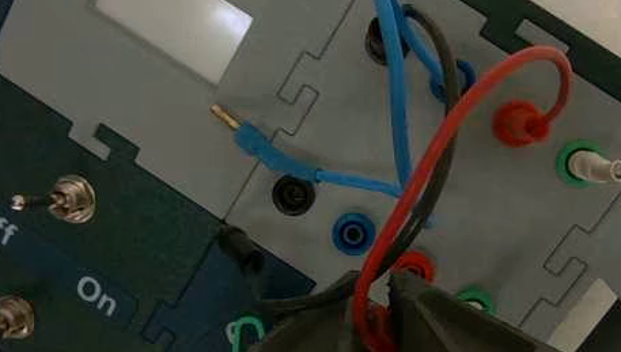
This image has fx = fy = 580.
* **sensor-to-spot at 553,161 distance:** 17.1 cm
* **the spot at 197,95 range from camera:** 19.1 cm
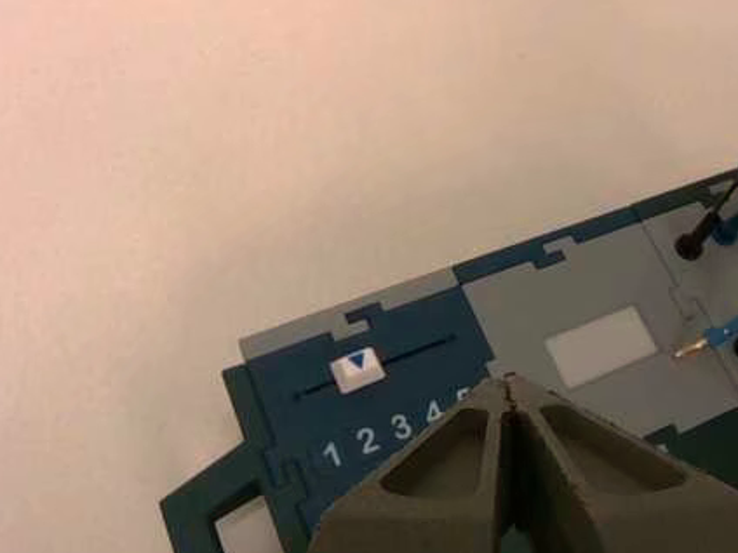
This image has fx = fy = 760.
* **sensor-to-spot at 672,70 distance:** 51.0 cm
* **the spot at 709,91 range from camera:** 50.5 cm
